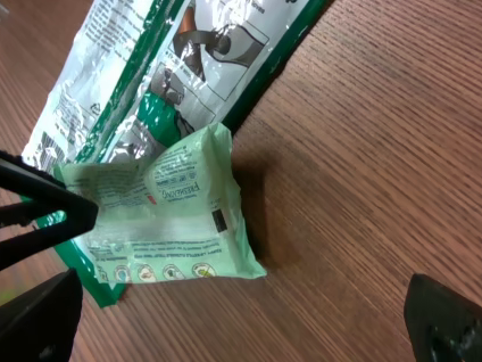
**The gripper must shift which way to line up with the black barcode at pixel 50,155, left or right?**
left

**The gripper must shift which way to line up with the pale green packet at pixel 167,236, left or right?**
left

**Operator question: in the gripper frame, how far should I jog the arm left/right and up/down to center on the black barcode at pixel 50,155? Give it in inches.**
left by 5.6 in, down by 1.6 in

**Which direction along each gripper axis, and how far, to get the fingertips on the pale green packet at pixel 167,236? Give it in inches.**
left by 1.5 in, down by 1.7 in, forward by 3.2 in

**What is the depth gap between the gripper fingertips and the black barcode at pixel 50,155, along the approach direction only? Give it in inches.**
about 6.7 in

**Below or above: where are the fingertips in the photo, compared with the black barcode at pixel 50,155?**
below

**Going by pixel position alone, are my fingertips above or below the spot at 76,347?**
above

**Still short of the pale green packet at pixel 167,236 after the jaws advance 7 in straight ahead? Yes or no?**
no

